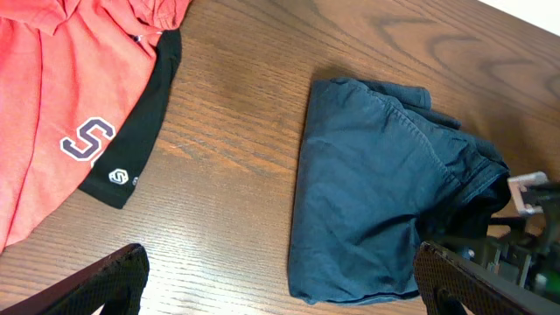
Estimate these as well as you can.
lateral gap from the fingertips to the black garment seen at (109, 183): Left: 0.189 m.
the red shirt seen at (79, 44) lateral side relative to the gripper: Left.
TCP lateral offset to the blue cloth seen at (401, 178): Right: 0.165 m.
